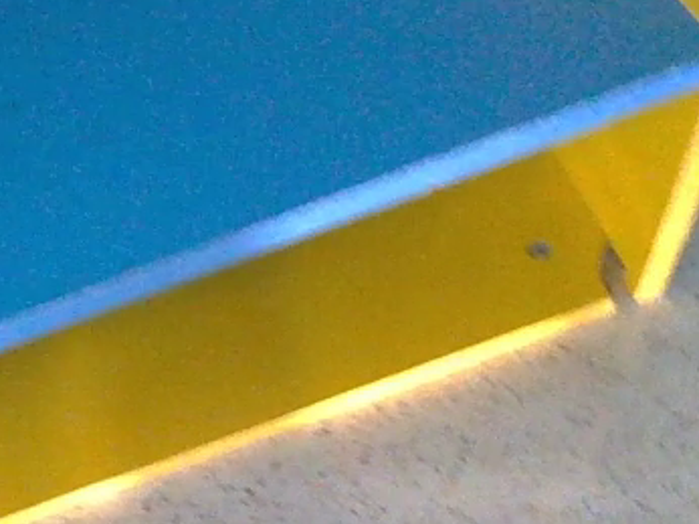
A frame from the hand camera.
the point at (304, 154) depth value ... 25.0 cm
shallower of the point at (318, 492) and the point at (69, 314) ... the point at (69, 314)
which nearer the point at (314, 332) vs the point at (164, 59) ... the point at (164, 59)
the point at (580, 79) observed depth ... 25.3 cm
